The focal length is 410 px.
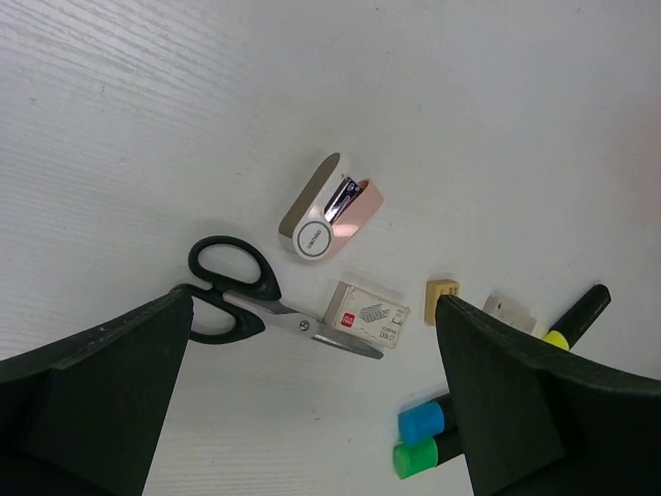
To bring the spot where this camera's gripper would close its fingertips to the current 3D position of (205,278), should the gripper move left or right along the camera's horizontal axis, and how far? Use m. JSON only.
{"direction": "left", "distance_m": 0.063}

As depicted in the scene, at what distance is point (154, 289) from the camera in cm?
22.5

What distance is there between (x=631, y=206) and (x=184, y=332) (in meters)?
0.434

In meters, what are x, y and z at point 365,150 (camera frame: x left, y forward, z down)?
(-0.025, 0.263, -0.068)

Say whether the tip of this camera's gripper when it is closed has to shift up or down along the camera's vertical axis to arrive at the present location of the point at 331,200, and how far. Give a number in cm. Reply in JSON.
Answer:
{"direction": "up", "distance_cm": 4.8}

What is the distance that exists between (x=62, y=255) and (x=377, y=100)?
203mm

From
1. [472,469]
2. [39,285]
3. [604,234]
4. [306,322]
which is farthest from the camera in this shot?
[604,234]

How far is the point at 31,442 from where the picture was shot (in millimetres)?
70

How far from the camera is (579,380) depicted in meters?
0.070

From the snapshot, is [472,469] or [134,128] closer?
[472,469]

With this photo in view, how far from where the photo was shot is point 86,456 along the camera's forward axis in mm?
86

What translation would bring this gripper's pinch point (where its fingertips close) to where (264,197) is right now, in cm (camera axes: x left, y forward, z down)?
(3.1, 9.2, -5.1)

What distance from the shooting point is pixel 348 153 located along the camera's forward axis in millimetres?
259

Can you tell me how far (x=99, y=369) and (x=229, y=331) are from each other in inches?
6.14

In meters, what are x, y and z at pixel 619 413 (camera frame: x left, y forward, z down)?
(-0.041, 0.056, 0.023)

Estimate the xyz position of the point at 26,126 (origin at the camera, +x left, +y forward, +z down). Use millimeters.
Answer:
(142, 189, -60)

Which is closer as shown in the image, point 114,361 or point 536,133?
point 114,361

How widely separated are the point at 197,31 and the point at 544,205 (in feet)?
0.966

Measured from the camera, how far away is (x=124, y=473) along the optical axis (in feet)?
0.336

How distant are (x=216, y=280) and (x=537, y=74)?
28.7 centimetres

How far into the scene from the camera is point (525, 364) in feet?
0.274

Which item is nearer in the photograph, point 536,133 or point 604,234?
point 536,133

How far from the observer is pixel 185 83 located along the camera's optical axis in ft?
0.700

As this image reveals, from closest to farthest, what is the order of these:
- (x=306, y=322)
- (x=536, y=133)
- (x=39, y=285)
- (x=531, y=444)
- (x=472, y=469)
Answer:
(x=531, y=444)
(x=472, y=469)
(x=39, y=285)
(x=306, y=322)
(x=536, y=133)

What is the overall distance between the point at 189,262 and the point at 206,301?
0.024m

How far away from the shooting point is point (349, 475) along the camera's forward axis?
0.306 meters

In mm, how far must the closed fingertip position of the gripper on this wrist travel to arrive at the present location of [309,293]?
116
